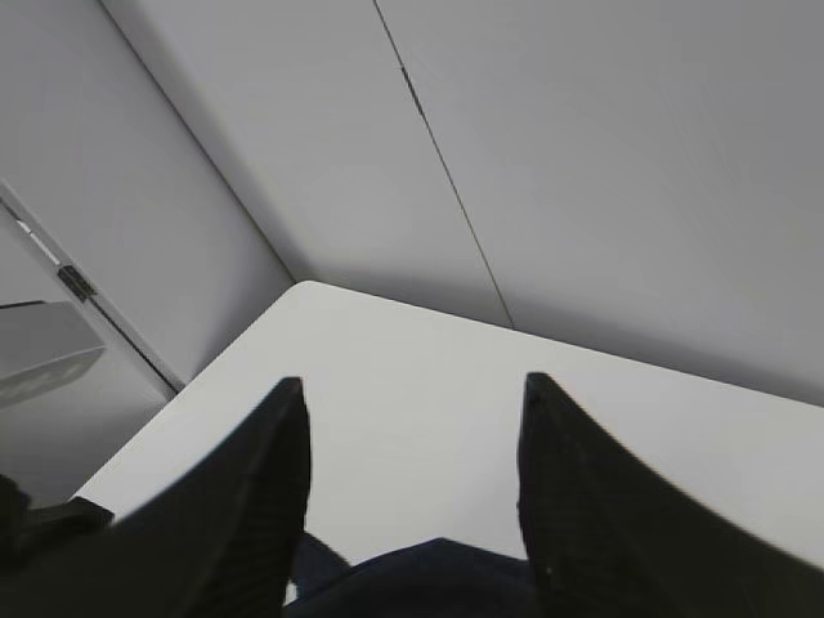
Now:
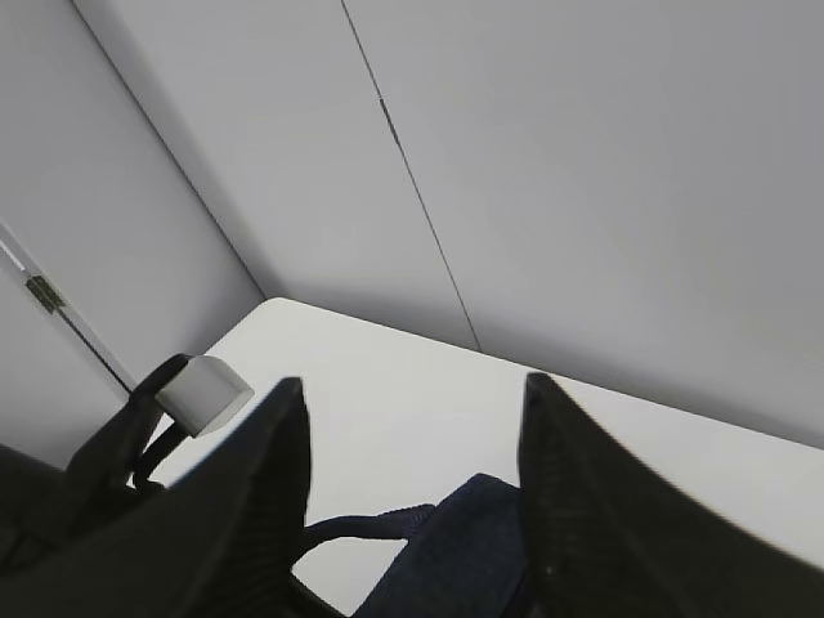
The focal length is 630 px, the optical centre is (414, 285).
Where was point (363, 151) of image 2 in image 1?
[386, 125]
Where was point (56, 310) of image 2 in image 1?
[87, 299]
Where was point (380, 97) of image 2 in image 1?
[401, 65]
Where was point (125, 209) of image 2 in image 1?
[151, 195]
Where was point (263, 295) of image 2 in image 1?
[292, 278]
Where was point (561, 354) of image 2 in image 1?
[599, 329]
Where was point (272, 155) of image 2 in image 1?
[294, 134]
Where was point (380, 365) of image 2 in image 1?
[411, 344]
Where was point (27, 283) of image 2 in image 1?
[59, 273]
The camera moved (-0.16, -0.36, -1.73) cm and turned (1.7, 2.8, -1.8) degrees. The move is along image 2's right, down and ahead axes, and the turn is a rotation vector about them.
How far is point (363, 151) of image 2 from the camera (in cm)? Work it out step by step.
Same point in image 1: (386, 125)
Lens distortion: small
Without the rotation = (386, 125) rotated by (-1.7, -2.8, 1.8) degrees = (360, 143)
Parallax in y = 143 - 151 = -8 px, too small to triangulate
Estimated depth ≈ 64.1 cm
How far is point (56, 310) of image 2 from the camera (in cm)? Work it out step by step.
Same point in image 1: (87, 299)
Lens distortion: small
Without the rotation = (87, 299) rotated by (-1.7, -2.8, 1.8) degrees = (46, 307)
Parallax in x = 46 - 56 = -10 px
Pixels from centre = 46 - 414 = -368 px
Depth = (focal length × move right - pixels from centre × move ahead) / parallax = (630 × (-0.16) - (-368) × (-1.73)) / (-10) = (-100.8 - 636.64) / (-10) = -737.44 / (-10) = 73.7 cm
